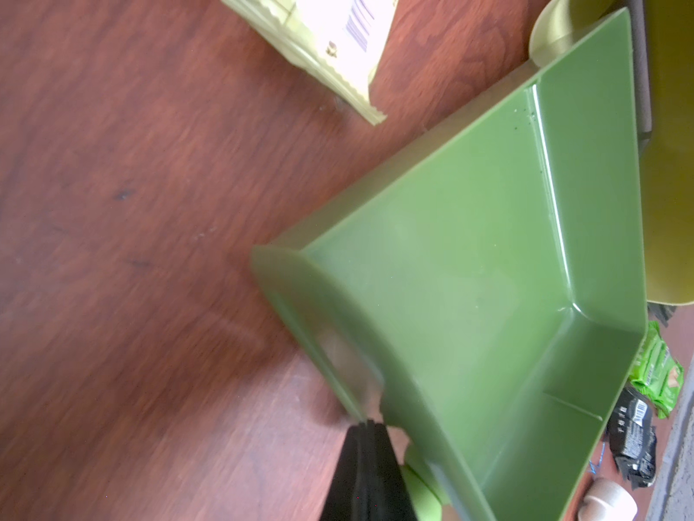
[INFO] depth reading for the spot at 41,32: 76 mm
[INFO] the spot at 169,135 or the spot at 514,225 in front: the spot at 169,135
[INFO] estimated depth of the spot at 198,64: 91 mm
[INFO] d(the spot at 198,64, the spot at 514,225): 168 mm
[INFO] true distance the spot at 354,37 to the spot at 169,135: 63 mm
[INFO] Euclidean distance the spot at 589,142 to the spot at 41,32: 230 mm
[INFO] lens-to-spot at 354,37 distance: 94 mm
